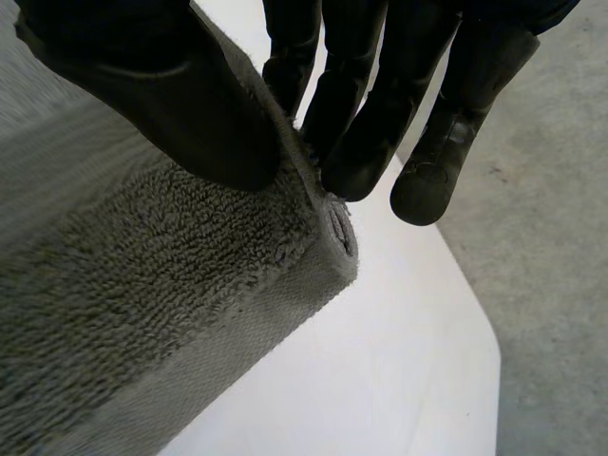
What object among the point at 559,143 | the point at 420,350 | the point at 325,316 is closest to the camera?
the point at 325,316

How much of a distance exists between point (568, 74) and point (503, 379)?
1.446ft

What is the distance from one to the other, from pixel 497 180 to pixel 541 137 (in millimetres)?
74

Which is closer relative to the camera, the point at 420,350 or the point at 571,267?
the point at 420,350

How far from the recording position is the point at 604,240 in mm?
466

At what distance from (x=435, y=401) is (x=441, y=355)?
0.195 feet

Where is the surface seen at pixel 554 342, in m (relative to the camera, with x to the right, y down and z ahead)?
(0.361, 0.167, 0.527)

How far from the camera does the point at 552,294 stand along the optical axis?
0.511 meters

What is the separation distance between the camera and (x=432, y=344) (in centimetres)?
38.1

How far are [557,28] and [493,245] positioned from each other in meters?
0.278

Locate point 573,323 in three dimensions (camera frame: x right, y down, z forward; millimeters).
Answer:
(375, 135, 509)

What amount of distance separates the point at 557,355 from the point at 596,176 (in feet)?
0.848

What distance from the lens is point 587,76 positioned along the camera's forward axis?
0.430m

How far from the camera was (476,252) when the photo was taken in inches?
21.41

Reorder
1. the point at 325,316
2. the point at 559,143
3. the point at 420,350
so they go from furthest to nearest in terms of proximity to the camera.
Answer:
1. the point at 559,143
2. the point at 420,350
3. the point at 325,316

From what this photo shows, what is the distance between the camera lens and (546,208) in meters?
0.486

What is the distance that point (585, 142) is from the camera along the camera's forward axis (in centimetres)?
44.8

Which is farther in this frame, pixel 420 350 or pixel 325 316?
pixel 420 350

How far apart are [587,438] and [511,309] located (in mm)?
218

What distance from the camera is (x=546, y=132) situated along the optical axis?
463 millimetres

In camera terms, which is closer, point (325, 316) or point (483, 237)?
point (325, 316)

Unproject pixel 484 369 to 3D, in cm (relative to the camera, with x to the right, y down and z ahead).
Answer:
(22.9, 17.9, 46.2)

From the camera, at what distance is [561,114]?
1.481 feet
